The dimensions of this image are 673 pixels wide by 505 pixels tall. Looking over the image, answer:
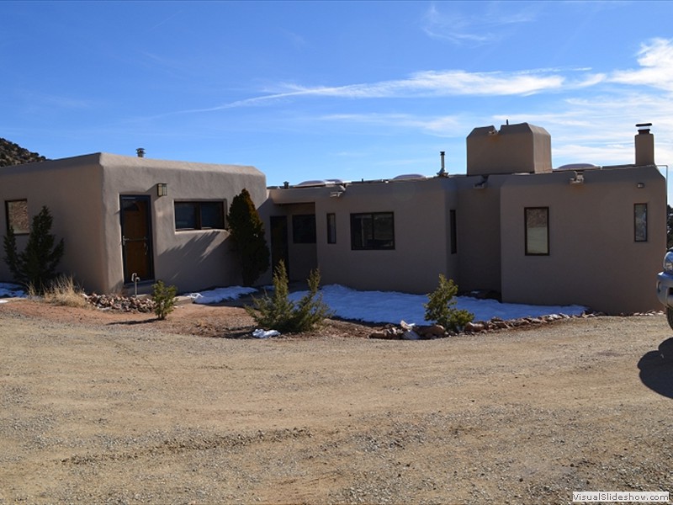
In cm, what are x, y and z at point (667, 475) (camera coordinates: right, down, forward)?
(224, 150, 448)

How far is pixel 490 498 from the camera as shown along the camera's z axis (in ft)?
13.9

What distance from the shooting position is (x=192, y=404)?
6.70 meters

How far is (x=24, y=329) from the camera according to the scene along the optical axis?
10594 millimetres

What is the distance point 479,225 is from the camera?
17.8m

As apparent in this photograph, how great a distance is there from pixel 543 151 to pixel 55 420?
16.6 meters

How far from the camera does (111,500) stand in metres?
4.36

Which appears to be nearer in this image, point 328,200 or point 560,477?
point 560,477

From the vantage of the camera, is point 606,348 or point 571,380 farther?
point 606,348

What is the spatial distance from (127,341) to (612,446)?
24.3 feet

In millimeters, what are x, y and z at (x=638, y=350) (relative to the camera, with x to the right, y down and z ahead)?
(3947, 1283, 8672)

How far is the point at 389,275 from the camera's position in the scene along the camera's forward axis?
60.1 feet

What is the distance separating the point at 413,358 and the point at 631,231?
8.54 meters

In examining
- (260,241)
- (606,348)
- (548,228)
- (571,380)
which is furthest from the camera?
(260,241)

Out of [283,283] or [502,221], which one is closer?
[283,283]

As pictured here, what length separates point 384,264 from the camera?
18.4 metres

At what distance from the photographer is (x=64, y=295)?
14320mm

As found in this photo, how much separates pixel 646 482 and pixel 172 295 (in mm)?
10435

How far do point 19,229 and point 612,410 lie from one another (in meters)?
16.3

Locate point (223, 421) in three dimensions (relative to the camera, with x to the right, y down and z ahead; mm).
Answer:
(-1035, 1543, 6062)

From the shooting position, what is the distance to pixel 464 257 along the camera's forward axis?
59.4ft

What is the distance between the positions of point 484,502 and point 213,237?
50.1 feet

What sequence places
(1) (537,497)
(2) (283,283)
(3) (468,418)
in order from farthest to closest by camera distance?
(2) (283,283) → (3) (468,418) → (1) (537,497)
